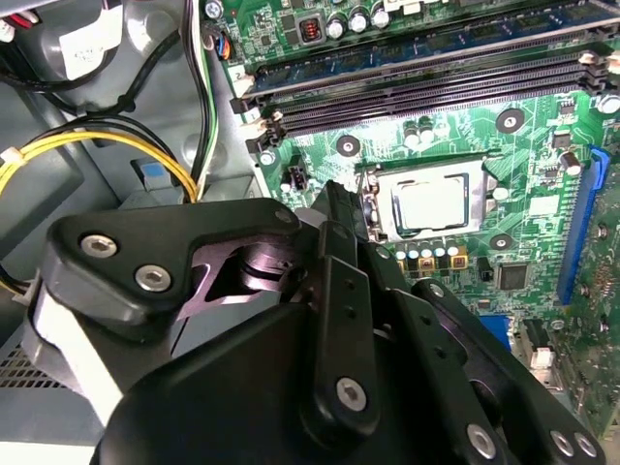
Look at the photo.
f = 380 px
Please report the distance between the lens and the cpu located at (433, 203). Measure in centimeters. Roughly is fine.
Roughly 20 cm.
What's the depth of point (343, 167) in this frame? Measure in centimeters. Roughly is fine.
Roughly 20 cm from the viewpoint.
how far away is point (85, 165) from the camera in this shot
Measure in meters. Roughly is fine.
Roughly 0.23 m.
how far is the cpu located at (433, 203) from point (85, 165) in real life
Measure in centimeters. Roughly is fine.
About 20 cm, straight-line.
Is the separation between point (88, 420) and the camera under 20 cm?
yes
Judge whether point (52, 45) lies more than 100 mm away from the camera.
yes
